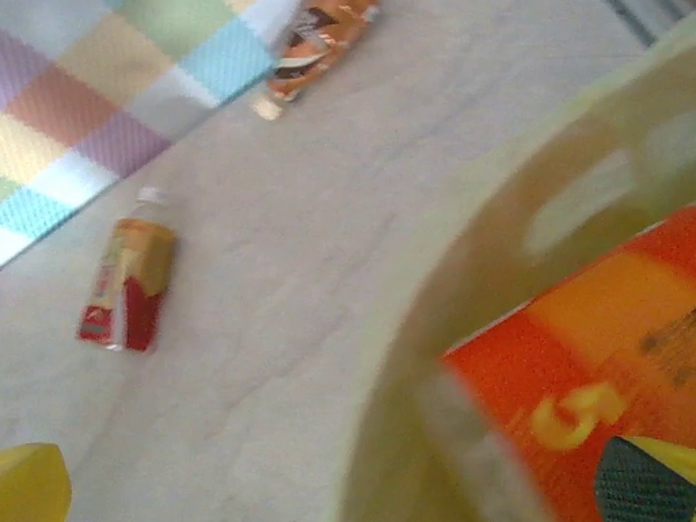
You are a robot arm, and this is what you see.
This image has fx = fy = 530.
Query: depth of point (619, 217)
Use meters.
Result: 0.174 m
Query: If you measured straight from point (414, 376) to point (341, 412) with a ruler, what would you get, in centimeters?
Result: 32.7 cm
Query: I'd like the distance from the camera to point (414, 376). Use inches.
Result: 5.6 in
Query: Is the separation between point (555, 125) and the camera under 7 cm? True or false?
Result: False
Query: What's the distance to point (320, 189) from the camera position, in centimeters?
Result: 53.6 cm
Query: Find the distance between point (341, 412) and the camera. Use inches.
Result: 17.9 in
